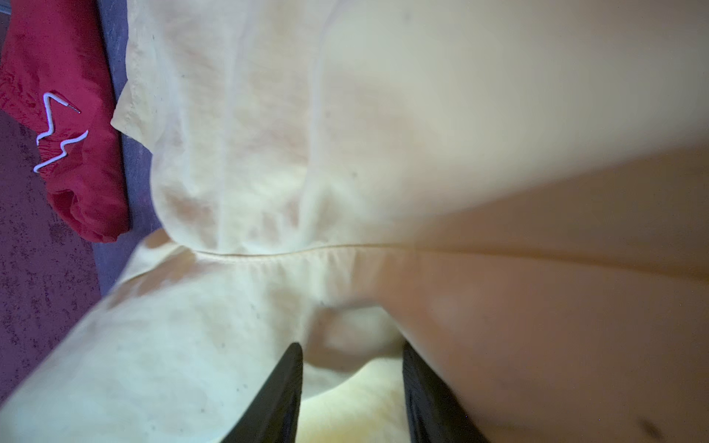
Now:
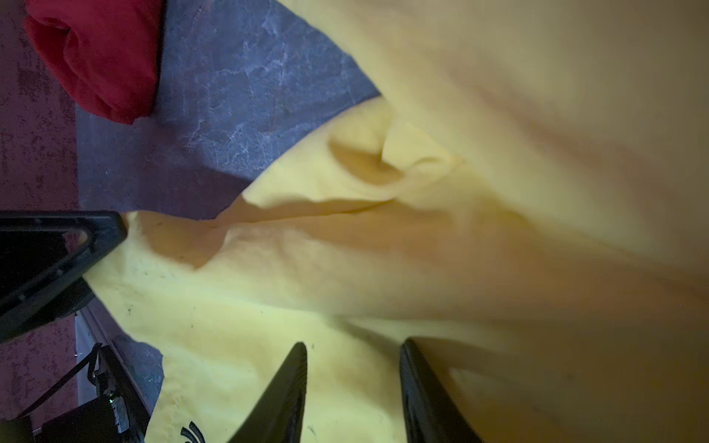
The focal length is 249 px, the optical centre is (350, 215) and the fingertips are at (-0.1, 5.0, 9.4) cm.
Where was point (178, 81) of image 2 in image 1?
[137, 203]
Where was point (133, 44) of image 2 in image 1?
[106, 191]
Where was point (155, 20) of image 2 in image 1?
[117, 172]
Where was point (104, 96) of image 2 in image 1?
[94, 229]
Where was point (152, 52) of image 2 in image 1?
[120, 191]
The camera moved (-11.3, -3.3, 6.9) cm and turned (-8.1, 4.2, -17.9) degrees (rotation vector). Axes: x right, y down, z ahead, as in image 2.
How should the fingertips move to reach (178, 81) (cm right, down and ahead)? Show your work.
In image 1: (137, 203)
Lens distortion: small
With the camera's turn undone = (137, 203) rotated by (8.1, -4.2, 17.9) degrees = (116, 90)
Disparity in x = 116 - 178 = -62 px
Pixels from centre = 116 - 350 = -234 px
Depth = (focal length * move right - pixels from centre * move ahead) / disparity = (249 * (-11.3) - (-234) * 6.9) / (-62) = (-2813.7 - (-1614.6)) / (-62) = -1199.1 / (-62) = 19.3 cm
Right of the camera ~ -13.3 cm
Down from the camera ~ -9.7 cm
Offset = (right, down, depth) - fingertips = (-13.3, -9.7, 19.3) - (-0.1, 5.0, 9.4) = (-13.2, -14.7, 9.9) cm
Between the fingers? no
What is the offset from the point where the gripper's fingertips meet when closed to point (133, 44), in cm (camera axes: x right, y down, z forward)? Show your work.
In image 1: (106, 191)
Lens distortion: small
With the camera's turn undone = (106, 191) rotated by (8.1, -4.2, 17.9) degrees = (82, 64)
Disparity in x = 82 - 133 = -51 px
Pixels from centre = 82 - 350 = -268 px
Depth = (focal length * move right - pixels from centre * move ahead) / disparity = (249 * (-11.3) - (-268) * 6.9) / (-51) = (-2813.7 - (-1849.2)) / (-51) = -964.5 / (-51) = 18.9 cm
Right of the camera ~ -16.5 cm
Down from the camera ~ -12.2 cm
Offset = (right, down, depth) - fingertips = (-16.5, -12.2, 18.9) - (-0.1, 5.0, 9.4) = (-16.4, -17.2, 9.5) cm
Between the fingers? no
